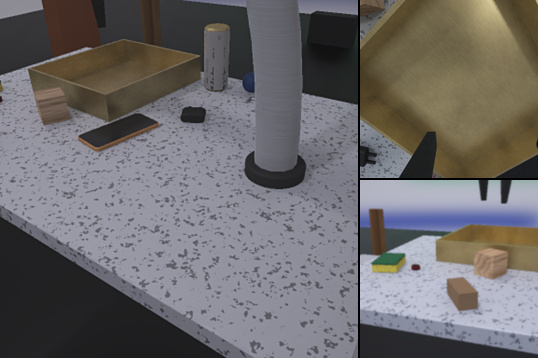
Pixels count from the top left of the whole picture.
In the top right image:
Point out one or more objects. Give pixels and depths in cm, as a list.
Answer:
- bin (465, 76): 24.0 cm

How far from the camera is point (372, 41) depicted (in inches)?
7.32

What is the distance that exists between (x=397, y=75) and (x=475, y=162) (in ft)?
0.774

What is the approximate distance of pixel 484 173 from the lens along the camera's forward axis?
0.886 feet

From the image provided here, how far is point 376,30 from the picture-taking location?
0.555 feet

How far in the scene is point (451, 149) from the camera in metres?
0.299

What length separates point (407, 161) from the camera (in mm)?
317

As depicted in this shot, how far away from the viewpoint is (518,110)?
0.855 ft

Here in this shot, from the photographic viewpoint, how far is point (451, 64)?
23.4 centimetres

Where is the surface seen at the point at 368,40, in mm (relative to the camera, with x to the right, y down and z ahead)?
(-85, -52, 173)

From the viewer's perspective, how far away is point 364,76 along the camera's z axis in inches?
9.63

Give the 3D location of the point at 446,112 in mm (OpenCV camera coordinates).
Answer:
(-4, 42, 265)

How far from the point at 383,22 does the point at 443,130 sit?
19.5cm
